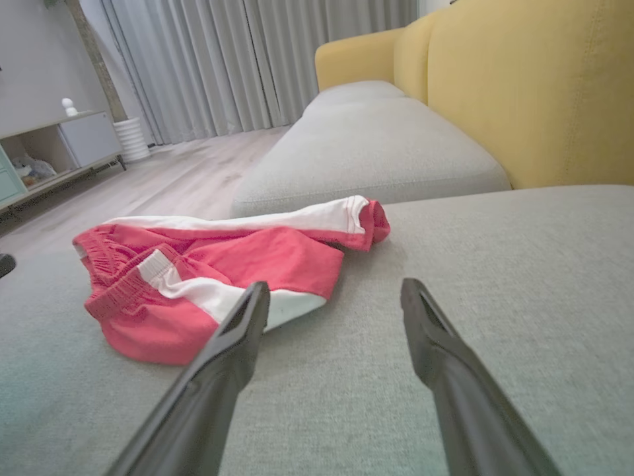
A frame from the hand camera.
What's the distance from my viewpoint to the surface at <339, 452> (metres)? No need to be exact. Approximately 0.15 m.
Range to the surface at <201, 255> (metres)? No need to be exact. Approximately 0.27 m.
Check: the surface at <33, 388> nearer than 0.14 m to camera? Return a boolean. False
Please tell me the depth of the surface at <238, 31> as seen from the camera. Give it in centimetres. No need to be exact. Approximately 330 cm.
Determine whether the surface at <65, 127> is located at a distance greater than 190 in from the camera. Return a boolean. False
